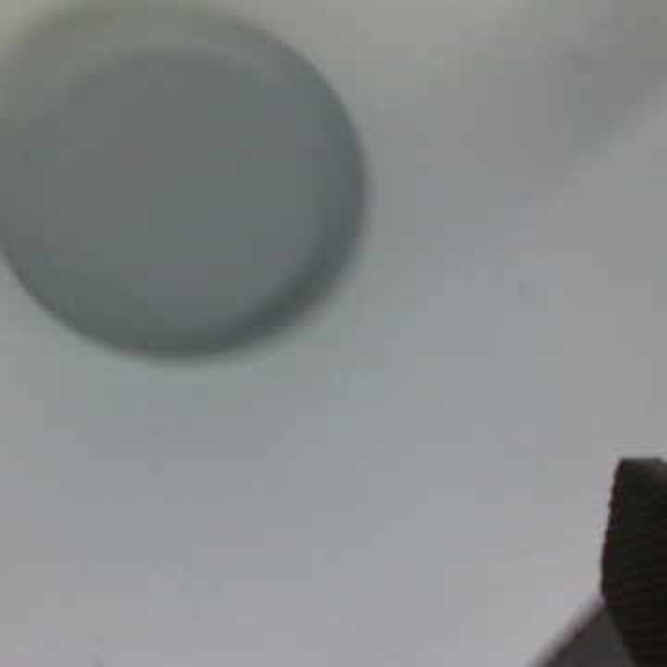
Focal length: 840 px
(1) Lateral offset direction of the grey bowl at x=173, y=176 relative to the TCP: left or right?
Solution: left
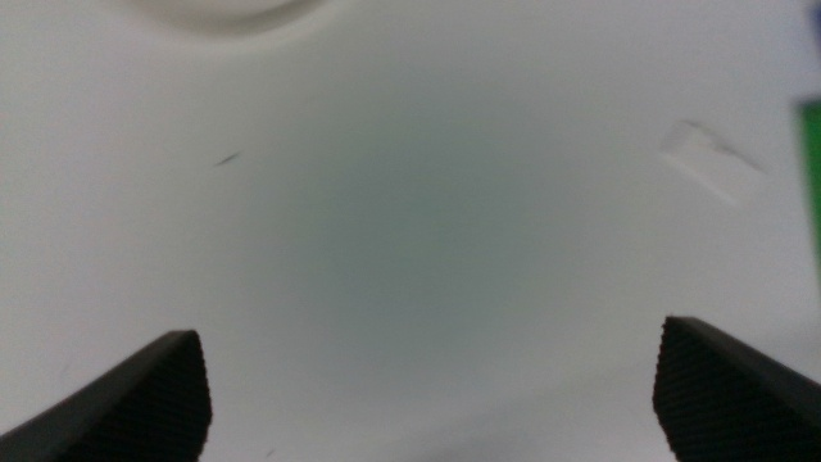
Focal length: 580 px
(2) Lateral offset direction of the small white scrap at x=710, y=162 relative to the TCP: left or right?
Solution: right
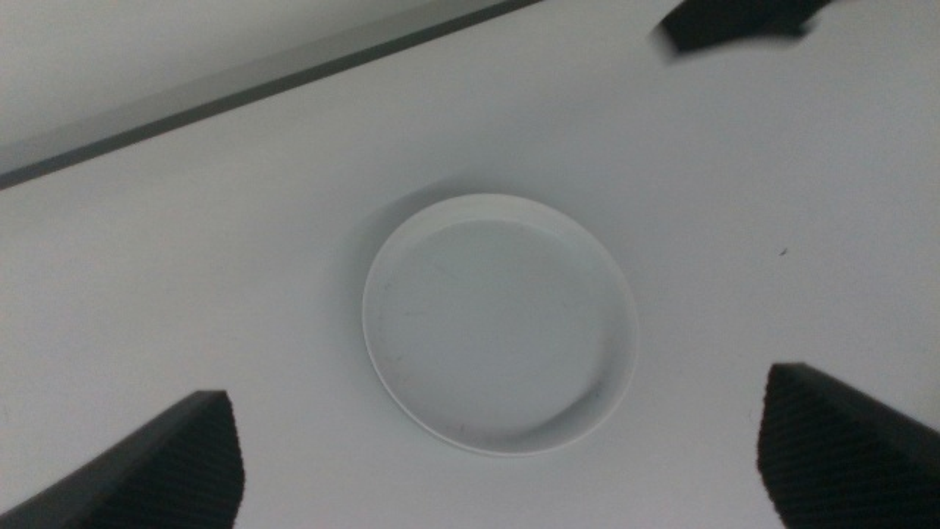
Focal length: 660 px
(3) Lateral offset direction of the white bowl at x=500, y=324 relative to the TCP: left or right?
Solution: right
